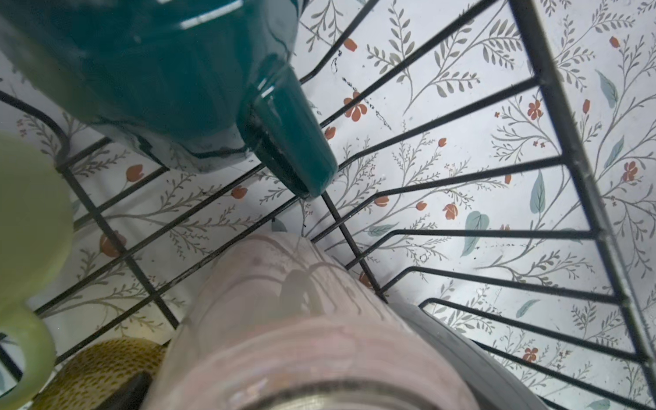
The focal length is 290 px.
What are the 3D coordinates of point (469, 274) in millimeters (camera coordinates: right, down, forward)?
(107, 51, 235)

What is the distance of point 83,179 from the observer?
0.158m

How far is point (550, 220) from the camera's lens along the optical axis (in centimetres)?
25.3

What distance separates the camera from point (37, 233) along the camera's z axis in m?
0.112

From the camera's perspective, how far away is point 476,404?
0.075 metres

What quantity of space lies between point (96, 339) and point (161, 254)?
0.208ft

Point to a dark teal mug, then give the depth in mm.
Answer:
(154, 51), 53 mm

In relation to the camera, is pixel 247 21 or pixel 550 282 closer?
pixel 247 21

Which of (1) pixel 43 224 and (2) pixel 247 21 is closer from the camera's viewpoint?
(2) pixel 247 21

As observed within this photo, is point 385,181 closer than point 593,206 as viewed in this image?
No

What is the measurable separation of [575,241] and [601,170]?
5.7cm

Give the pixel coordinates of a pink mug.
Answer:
(290, 324)

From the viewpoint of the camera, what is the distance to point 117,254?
0.541 ft

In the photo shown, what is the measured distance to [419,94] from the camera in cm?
21.5

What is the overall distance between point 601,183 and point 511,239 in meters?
0.092

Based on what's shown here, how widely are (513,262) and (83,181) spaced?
0.303 m

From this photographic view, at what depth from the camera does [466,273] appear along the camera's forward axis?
0.761 ft

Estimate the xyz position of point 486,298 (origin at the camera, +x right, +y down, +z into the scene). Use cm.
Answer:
(12.2, 6.9, 24.1)

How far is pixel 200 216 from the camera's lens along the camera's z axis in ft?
0.582
